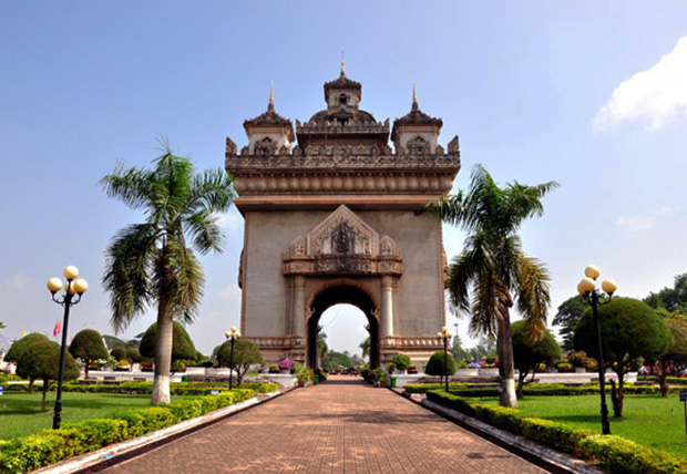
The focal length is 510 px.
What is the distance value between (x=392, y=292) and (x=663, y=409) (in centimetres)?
1892

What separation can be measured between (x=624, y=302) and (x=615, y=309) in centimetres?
34

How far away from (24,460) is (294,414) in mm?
9068

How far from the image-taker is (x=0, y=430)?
10438mm

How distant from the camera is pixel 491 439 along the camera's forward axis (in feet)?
34.9

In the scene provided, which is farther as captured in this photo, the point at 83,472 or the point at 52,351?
the point at 52,351

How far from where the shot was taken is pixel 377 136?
131ft

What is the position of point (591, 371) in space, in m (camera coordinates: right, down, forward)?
(16.71, 9.09, 34.34)

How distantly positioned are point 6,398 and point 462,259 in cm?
1692

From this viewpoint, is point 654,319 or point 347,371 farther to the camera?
point 347,371

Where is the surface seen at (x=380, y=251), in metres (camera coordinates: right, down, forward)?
(2.42, 0.98, 33.22)

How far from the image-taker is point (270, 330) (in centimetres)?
3244

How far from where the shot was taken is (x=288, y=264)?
33.1m

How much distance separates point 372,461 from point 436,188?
27123 millimetres

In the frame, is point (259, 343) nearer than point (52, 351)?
No

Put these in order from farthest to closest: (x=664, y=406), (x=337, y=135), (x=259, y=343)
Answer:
(x=337, y=135) > (x=259, y=343) > (x=664, y=406)

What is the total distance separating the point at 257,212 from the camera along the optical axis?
113ft

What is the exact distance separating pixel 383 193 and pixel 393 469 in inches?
1072

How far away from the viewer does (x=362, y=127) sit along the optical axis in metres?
39.9

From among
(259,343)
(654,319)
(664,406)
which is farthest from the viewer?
(259,343)

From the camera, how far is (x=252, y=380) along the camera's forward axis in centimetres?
2772

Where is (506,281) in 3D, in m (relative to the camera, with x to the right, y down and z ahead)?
(4.73, 1.30, 14.72)

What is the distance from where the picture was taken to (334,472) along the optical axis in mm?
7699
